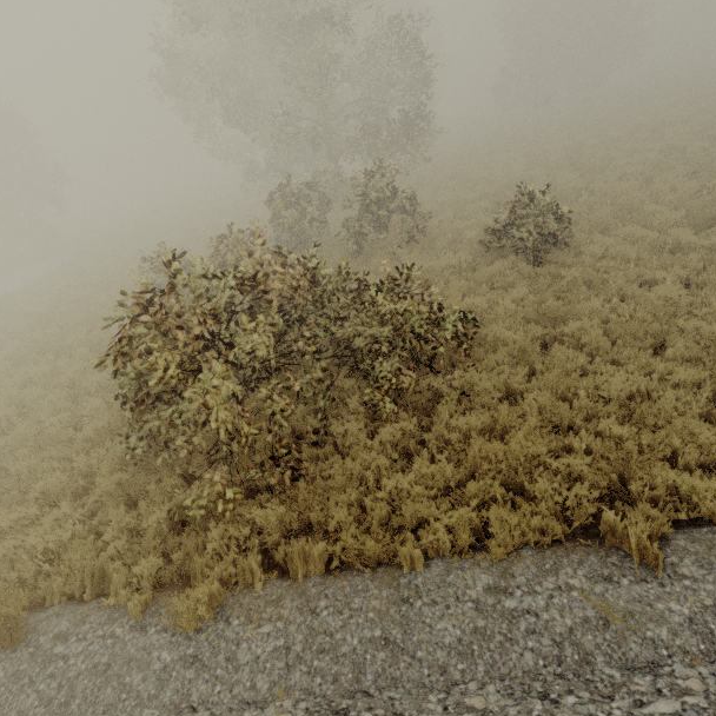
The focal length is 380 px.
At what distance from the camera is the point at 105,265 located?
72.3ft

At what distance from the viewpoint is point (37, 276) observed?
86.4 feet

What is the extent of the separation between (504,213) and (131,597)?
11429 millimetres

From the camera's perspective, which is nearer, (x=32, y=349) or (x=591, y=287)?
(x=591, y=287)

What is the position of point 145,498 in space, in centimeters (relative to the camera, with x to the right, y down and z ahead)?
(-349, 231, 618)

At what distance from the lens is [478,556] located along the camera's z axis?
13.8 feet

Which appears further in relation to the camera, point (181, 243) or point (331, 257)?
point (181, 243)

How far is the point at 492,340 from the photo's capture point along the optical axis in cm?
753

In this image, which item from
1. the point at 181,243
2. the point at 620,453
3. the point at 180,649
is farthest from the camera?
the point at 181,243

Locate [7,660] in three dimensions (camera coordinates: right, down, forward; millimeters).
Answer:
(-4001, 3447, 4315)

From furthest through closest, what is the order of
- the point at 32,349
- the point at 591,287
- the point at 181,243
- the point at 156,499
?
1. the point at 181,243
2. the point at 32,349
3. the point at 591,287
4. the point at 156,499

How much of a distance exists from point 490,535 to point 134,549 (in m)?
4.78

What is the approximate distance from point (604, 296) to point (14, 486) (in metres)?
12.2

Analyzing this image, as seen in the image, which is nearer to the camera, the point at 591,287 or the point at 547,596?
the point at 547,596

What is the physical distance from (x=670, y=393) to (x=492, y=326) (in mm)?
2977

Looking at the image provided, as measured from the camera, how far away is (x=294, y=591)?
435 cm

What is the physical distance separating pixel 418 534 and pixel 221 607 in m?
2.43

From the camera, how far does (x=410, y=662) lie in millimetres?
3534

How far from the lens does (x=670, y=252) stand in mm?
9657

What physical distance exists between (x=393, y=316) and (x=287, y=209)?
33.1 feet

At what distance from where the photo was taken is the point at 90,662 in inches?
162

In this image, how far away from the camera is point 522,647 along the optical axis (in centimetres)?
346

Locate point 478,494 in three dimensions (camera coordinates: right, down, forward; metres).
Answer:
(1.59, 1.79, 5.02)
